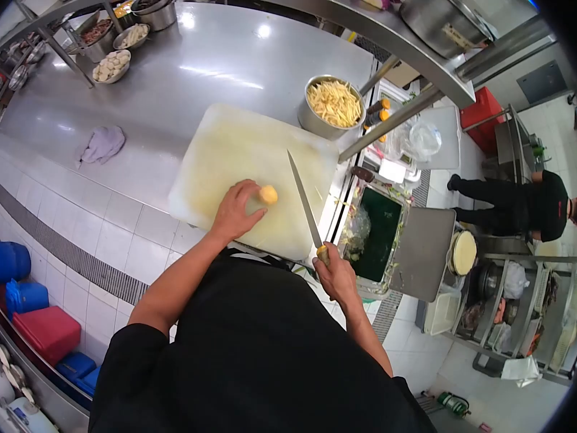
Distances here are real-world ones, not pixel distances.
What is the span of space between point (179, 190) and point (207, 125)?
19.0 centimetres

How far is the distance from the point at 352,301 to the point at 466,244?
5.442ft

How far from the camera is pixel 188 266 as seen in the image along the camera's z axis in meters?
0.389

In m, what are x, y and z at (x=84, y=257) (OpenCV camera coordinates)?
(-1.554, 0.302, 1.141)

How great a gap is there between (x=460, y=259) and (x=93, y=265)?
2904mm

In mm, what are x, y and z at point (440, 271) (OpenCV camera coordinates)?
(559, 191, 651)

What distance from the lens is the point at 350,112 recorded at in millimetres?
545

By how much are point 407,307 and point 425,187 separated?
111.4 cm

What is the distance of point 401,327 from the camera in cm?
166.6

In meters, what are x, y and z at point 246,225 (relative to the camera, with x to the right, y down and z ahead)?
(-0.094, 0.019, 0.491)

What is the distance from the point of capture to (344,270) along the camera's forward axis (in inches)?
17.91

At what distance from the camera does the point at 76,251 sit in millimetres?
1115

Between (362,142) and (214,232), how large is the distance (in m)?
0.409

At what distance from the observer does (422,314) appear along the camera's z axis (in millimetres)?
1552

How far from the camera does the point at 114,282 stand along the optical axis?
1.255 meters

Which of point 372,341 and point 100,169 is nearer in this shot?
point 372,341

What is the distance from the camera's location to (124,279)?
1.339 metres

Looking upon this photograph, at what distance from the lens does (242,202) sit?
0.476 meters

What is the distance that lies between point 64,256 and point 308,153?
6.492 feet
